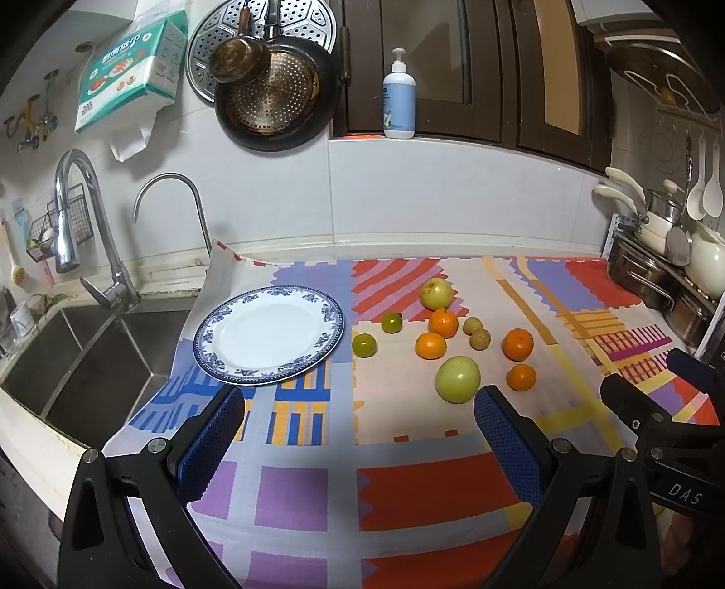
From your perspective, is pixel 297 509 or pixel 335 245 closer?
pixel 297 509

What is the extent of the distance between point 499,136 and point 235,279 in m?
0.638

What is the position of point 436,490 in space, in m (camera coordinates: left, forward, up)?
(-0.066, 0.196, -0.158)

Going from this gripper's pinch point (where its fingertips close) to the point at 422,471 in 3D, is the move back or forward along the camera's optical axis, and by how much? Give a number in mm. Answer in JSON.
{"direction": "forward", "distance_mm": 83}

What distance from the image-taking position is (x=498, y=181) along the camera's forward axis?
0.474 metres

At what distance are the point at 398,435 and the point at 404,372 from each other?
0.085 metres

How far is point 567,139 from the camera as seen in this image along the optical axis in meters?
0.450

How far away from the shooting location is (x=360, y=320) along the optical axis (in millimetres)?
405

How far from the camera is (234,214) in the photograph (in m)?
0.500

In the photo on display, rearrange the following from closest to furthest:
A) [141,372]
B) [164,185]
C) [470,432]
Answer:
[470,432], [141,372], [164,185]

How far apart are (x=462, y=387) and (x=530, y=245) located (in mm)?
461

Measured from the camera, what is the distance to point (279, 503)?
18.9cm

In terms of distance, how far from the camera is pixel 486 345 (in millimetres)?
336

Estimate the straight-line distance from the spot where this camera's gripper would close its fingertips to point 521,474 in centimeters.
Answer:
8.6

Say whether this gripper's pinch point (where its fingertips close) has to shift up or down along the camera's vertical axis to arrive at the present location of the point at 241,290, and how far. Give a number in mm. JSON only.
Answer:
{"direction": "up", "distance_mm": 67}

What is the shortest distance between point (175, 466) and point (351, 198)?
0.510 m

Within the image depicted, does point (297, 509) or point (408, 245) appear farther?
point (408, 245)

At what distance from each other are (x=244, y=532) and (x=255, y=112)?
0.553 m

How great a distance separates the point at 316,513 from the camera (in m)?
0.183

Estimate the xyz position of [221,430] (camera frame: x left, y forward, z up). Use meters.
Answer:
(0.048, 0.082, -0.043)

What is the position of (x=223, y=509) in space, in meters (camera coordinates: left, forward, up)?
(0.120, 0.177, -0.178)

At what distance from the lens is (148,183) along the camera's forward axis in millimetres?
301

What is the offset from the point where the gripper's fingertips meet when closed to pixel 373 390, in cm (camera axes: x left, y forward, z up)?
(-1.6, 16.8, -5.6)

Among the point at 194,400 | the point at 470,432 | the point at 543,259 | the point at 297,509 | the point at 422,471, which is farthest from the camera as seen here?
the point at 543,259

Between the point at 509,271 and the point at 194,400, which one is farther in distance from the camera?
the point at 509,271

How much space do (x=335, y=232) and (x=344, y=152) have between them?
160mm

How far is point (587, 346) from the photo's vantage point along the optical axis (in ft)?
1.074
